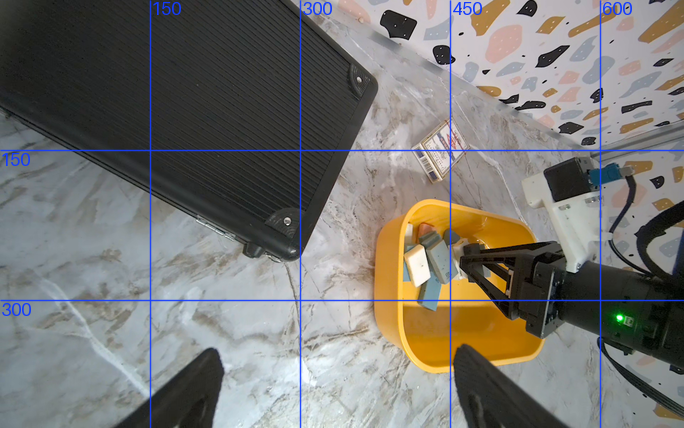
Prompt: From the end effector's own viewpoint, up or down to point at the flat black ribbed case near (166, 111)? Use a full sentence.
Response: In image space, the end effector points at the flat black ribbed case near (166, 111) after moving up.

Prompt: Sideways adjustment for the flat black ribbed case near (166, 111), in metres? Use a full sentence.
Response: The TCP must translate sideways to align with the flat black ribbed case near (166, 111), by 0.123 m to the left.

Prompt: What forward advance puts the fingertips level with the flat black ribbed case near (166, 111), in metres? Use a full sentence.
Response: Along the gripper's pointing direction, the flat black ribbed case near (166, 111) lies ahead of the fingertips by 0.125 m.

